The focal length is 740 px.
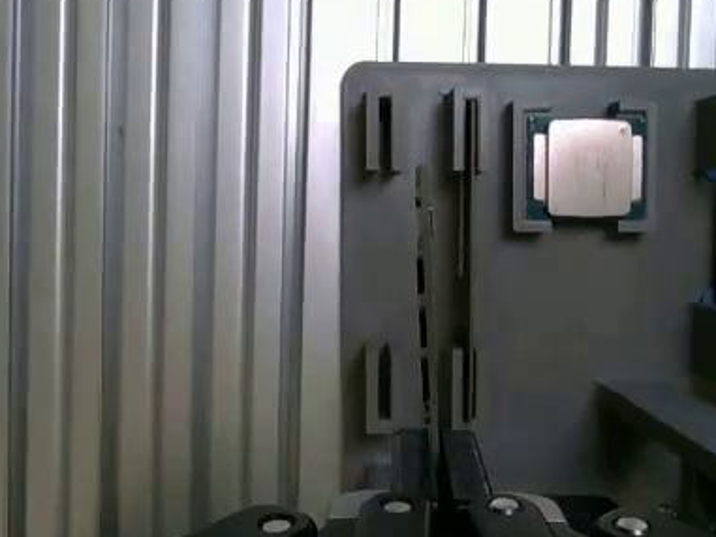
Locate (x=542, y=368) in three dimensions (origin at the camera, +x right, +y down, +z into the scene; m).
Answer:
(0.083, 0.045, 0.333)

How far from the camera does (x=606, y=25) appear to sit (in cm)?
33.6

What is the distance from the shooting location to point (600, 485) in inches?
13.24

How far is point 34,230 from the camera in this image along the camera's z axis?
326mm

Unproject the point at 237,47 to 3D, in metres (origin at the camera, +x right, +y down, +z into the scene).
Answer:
(-0.053, -0.098, 0.328)

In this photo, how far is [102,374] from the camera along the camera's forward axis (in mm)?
332

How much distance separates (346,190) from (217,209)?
0.058 metres

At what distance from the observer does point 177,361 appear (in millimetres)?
334

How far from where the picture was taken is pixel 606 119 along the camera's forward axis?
0.315 metres

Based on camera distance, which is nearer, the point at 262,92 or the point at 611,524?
the point at 611,524

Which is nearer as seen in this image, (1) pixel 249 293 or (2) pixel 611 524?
(2) pixel 611 524

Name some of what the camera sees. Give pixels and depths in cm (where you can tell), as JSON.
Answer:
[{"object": "ram", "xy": [425, 299]}, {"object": "grey holder tray", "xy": [566, 357], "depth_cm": 33.4}, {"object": "square processor", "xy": [589, 166], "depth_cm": 31.5}, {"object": "small slotted posts", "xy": [380, 136], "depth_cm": 31.7}]

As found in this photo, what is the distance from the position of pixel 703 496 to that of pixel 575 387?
0.235 feet

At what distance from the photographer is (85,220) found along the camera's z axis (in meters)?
0.327

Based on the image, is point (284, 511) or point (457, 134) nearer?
point (284, 511)

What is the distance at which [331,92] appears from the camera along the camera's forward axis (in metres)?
0.329

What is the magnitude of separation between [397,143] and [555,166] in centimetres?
6.9

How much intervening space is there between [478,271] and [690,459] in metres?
0.117
